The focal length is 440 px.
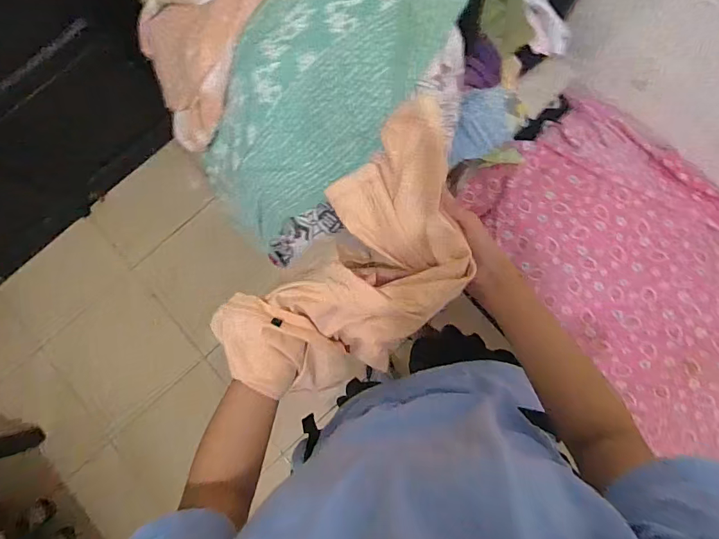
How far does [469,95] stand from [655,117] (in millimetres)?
420

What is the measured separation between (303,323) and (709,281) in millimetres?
737

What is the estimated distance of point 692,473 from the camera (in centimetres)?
31.2

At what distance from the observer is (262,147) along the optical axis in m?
0.832

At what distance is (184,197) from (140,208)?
0.549 ft

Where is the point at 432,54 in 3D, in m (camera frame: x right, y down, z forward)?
(0.126, -0.370, 0.756)

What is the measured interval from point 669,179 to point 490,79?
1.431 ft

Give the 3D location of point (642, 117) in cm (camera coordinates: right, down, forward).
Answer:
(59.8, -32.0, 92.6)

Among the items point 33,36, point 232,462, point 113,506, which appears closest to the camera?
point 232,462

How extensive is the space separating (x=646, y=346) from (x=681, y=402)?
109mm

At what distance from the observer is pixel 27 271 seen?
1.550 metres

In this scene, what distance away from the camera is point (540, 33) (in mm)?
818

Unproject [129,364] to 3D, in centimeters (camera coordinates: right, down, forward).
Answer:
(-82.5, 34.3, 157.8)

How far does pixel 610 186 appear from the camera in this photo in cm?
83.1

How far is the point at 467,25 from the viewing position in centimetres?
74.8

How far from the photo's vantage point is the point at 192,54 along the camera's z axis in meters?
0.870

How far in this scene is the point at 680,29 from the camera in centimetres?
79.4

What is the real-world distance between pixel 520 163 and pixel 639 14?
340mm

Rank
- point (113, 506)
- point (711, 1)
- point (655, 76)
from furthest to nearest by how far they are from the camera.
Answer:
point (113, 506) > point (655, 76) > point (711, 1)

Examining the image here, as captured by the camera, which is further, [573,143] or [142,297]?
[142,297]

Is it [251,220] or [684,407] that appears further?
[251,220]

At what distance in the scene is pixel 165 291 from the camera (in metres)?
1.582

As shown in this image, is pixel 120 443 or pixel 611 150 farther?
pixel 120 443
